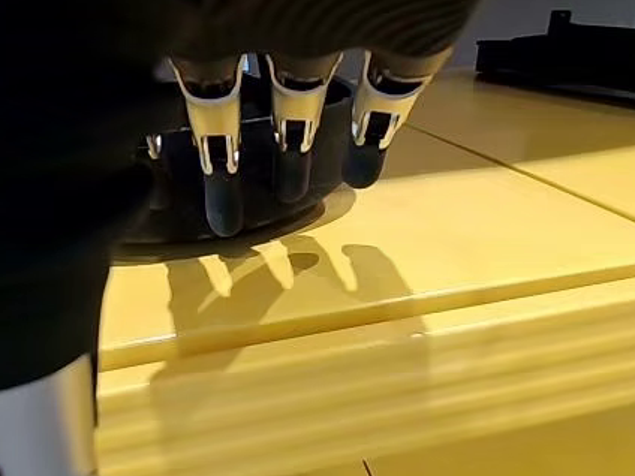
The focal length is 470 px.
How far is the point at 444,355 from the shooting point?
135 mm

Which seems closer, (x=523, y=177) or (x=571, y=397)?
(x=571, y=397)

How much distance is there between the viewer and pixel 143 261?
171 mm

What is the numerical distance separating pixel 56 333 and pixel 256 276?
3.96 inches

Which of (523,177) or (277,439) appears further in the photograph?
(523,177)

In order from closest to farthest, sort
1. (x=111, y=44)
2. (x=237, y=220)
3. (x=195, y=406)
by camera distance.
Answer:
(x=111, y=44) < (x=195, y=406) < (x=237, y=220)

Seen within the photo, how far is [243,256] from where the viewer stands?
0.17m

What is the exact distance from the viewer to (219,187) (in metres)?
0.16

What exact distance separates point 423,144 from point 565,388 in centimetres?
20.5

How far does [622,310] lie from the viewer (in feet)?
0.48

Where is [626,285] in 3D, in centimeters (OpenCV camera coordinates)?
(9.3, 1.5, 15.3)

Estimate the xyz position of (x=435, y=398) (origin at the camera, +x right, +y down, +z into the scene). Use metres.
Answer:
(0.034, 0.047, 0.139)

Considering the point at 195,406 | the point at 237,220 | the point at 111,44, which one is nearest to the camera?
the point at 111,44

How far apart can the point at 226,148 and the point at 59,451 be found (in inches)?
4.18

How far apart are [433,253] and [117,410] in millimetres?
114

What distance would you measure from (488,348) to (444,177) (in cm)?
13.3

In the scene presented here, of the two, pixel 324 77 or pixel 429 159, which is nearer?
pixel 324 77

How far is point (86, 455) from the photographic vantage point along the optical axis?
2.72 inches

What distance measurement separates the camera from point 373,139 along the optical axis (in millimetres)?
157

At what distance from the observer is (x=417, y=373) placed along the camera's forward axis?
0.441ft

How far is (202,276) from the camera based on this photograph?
0.518 ft

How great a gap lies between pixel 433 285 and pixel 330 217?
0.07 m

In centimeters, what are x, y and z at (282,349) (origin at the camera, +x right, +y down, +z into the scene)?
(-1.0, 3.0, 12.6)
